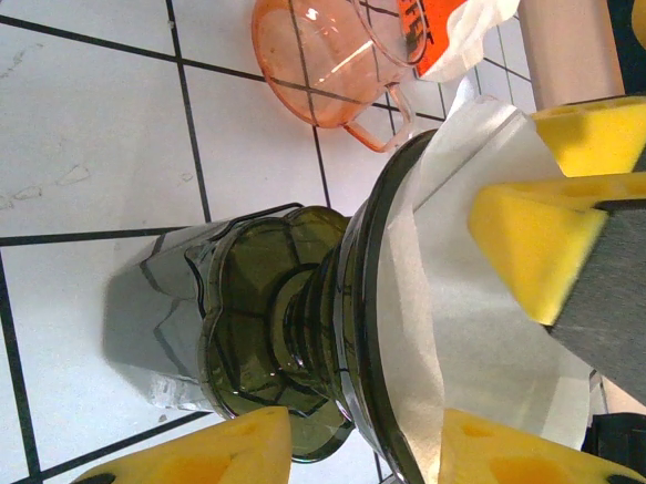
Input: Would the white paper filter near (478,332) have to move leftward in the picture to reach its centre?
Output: yes
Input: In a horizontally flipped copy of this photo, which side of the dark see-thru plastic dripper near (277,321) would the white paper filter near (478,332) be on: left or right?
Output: left
